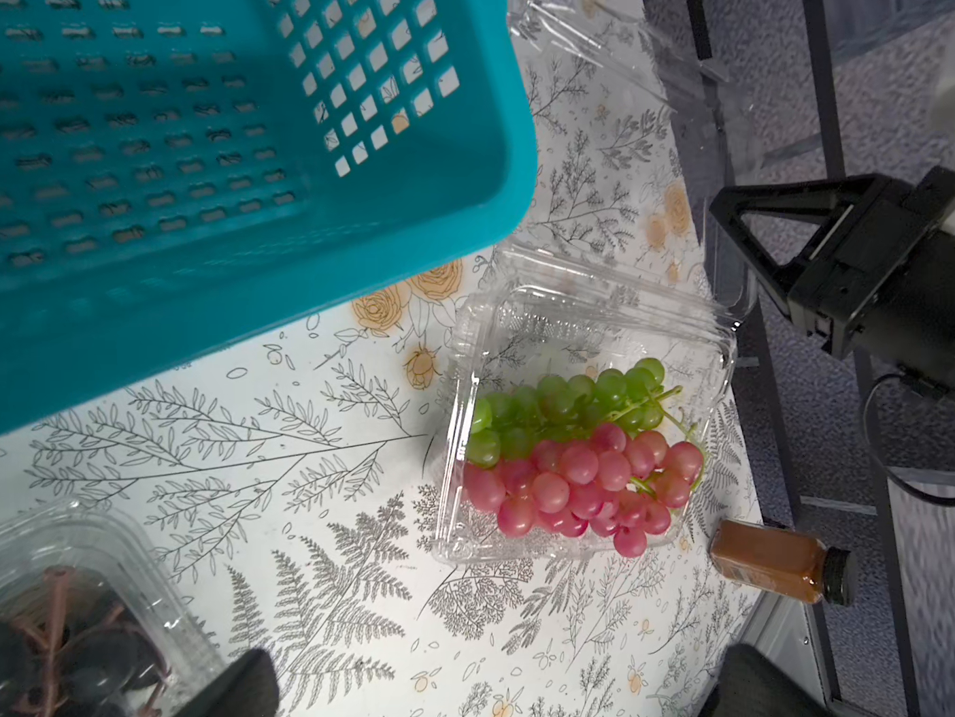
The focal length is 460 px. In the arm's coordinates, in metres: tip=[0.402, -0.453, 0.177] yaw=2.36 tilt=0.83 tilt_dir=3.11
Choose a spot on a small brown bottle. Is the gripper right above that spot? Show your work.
Small brown bottle: pixel (779, 562)
Where the gripper would land: (290, 540)
Gap right in the picture: about 0.382 m
Gap up in the picture: about -0.059 m
Picture right, in the arm's axes = (cos(yaw), sin(yaw)) = (cos(2.36), sin(2.36)) = (-0.710, 0.704)
Picture up, in the arm's axes = (-sin(yaw), cos(yaw)) = (-0.704, -0.710)
Move = gap right * picture right + gap up * picture up = 0.382 * (-0.710, 0.704) + (-0.059) * (-0.704, -0.710) = (-0.230, 0.311) m
Goal = tip + move = (0.402, -0.453) + (-0.230, 0.311) = (0.172, -0.142) m
Distance to move = sqrt((-0.230)^2 + 0.311^2) = 0.387 m
Lined up (within 0.02 m)? 0.387 >= 0.02, so no
